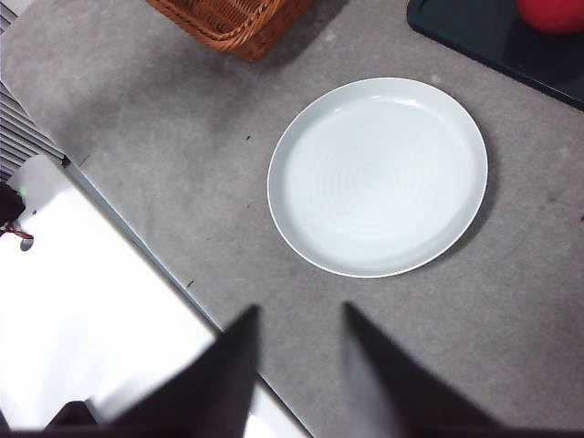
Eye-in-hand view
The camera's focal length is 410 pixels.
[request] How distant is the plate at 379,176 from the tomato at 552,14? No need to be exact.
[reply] 181 mm.
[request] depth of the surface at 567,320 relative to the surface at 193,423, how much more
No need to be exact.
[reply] 218 mm.
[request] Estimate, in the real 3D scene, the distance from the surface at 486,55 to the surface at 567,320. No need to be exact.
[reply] 229 mm.
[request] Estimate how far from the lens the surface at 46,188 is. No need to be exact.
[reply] 494 mm.
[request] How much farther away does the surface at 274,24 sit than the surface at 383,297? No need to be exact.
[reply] 96 mm.
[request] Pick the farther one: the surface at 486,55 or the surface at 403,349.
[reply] The surface at 486,55.
